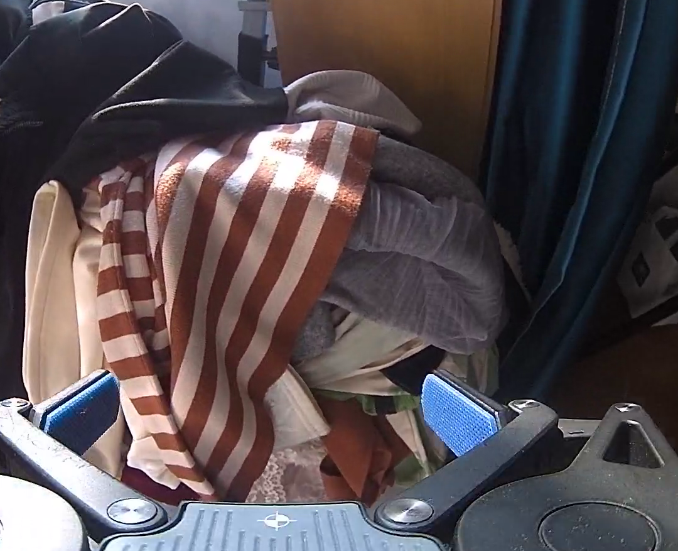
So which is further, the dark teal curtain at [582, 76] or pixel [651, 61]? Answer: dark teal curtain at [582, 76]
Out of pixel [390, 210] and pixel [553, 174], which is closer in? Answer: pixel [390, 210]
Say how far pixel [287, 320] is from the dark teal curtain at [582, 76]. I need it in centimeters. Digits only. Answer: 35.9
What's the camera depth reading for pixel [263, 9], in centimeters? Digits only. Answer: 82.7
